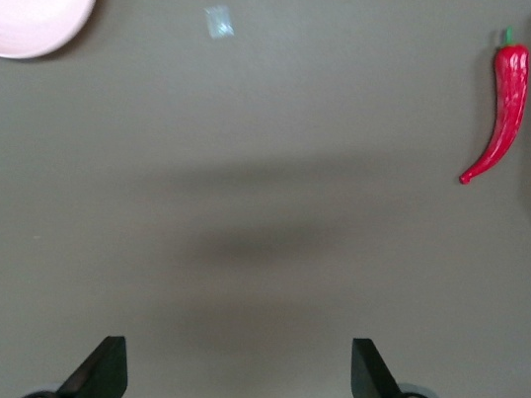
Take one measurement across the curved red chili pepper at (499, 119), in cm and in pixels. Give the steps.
Real size: about 14.1 cm
Edges: (484, 171), (521, 44)
Size in pixels = sqrt((521 - 484)^2 + (171 - 44)^2) = 132 px
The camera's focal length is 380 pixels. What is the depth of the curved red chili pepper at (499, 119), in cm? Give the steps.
Depth = focal length * real size / size in pixels = 380 * 14.1 / 132 = 40.6 cm
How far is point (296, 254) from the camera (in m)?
0.494
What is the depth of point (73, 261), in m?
0.497
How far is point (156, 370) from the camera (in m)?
0.543
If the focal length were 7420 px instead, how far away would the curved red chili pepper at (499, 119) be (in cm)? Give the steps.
Depth = focal length * real size / size in pixels = 7420 * 14.1 / 132 = 792.6 cm
